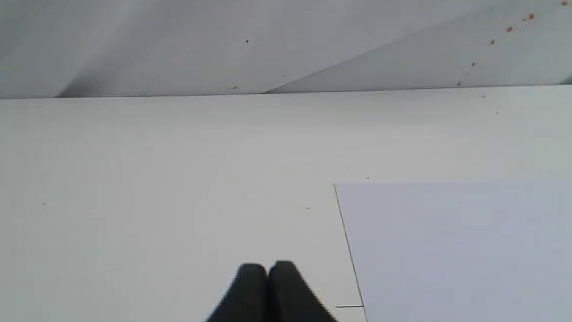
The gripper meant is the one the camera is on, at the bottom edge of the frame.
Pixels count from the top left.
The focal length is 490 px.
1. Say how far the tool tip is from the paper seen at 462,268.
~0.31 m
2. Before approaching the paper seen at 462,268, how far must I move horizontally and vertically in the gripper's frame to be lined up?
0.16 m right, 0.13 m down
